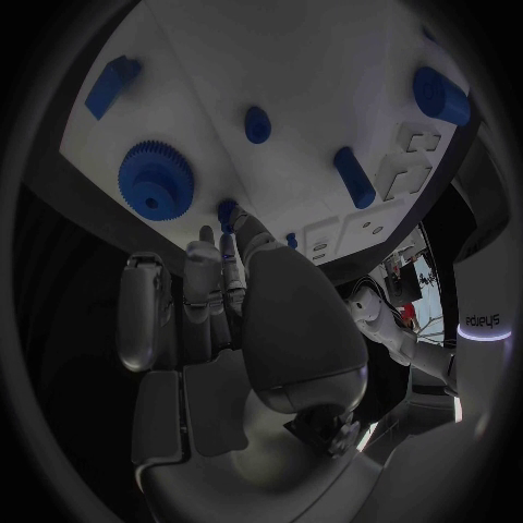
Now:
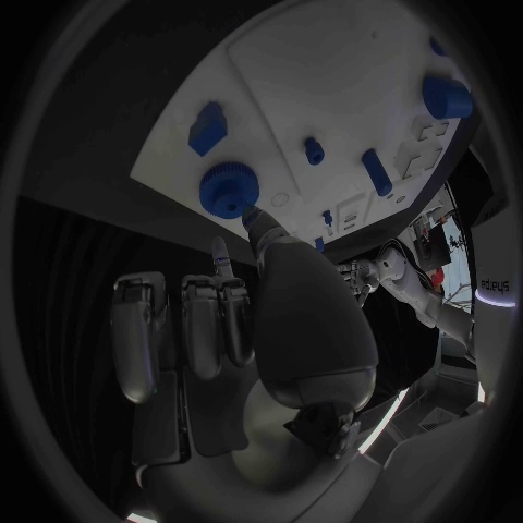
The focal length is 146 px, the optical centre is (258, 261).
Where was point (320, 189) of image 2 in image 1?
[277, 197]
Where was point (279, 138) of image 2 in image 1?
[207, 105]
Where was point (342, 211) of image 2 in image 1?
[310, 237]
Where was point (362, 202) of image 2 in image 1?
[334, 227]
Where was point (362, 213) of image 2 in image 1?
[333, 241]
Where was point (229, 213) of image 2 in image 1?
[151, 211]
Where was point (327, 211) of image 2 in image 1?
[291, 234]
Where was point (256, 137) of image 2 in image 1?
[185, 110]
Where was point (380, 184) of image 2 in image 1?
[359, 193]
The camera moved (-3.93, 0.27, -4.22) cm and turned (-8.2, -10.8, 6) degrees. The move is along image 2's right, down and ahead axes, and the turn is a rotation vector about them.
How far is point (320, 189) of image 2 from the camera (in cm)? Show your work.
Same point in image 1: (277, 197)
Lens distortion: too large to triangulate
Estimated depth ≈ 15.4 cm
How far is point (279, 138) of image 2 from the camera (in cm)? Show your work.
Same point in image 1: (207, 105)
Lens distortion: too large to triangulate
Estimated depth ≈ 9.4 cm
